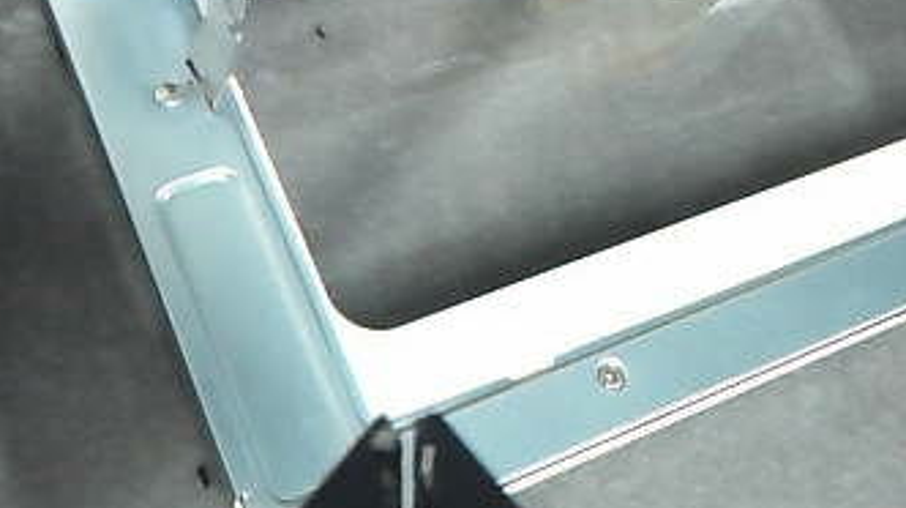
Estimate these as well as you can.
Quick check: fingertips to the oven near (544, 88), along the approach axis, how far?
Roughly 22.3 centimeters ahead of the tips.
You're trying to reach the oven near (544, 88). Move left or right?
Easy: right.
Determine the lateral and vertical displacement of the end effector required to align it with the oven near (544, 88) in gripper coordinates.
The gripper should go 3.6 centimeters right and 3.1 centimeters down.
